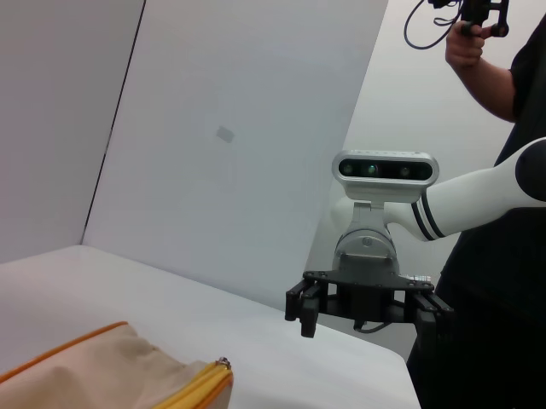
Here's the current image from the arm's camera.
Q1. What's the z-distance of the person at (488, 277) from the camera, in cm?
A1. I'd estimate 86.2 centimeters.

Q2. Say the depth of the spot at (298, 73). Measure in cm.
A2. Its depth is about 87.1 centimeters.

Q3. How distant is the spot at (88, 189) from the person at (488, 277), in cm?
A3. 68.6 centimeters or so.

Q4. How far back from the lens is the spot at (168, 278), in cm?
A4. Depth: 88.2 centimeters.

Q5. The spot at (289, 28) and the spot at (194, 342): which of them is farther from the lens?
A5. That would be the spot at (289, 28).

Q6. What is the distance between the spot at (322, 89) and the spot at (289, 28), measured point to point, in cm?
A6. My estimate is 11.4 centimeters.

Q7. Is the separation between the spot at (88, 189) and the camera under 200 centimeters? Reply YES or NO.
A7. YES

